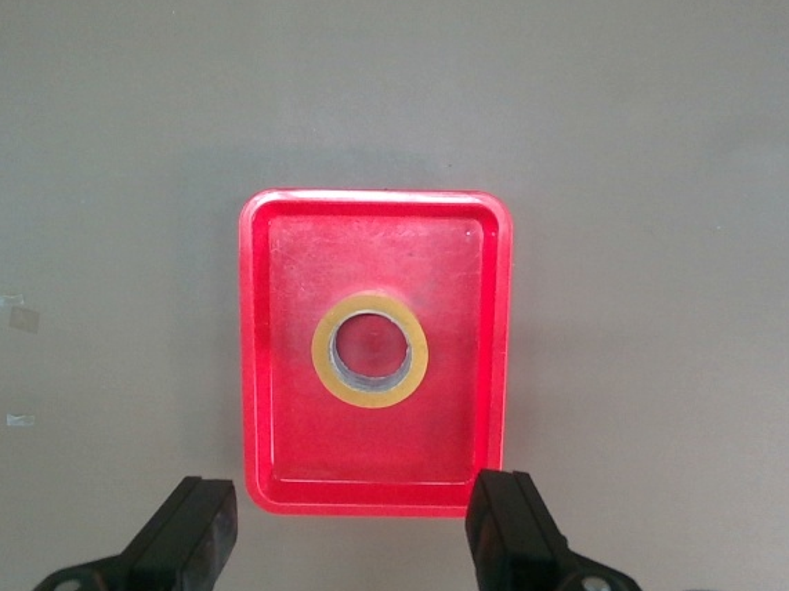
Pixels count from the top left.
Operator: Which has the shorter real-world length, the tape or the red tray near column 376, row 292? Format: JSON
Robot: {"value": "tape"}
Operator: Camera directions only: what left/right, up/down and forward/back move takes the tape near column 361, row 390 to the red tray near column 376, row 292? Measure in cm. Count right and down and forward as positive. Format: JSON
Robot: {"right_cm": 1, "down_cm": -10, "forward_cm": 3}
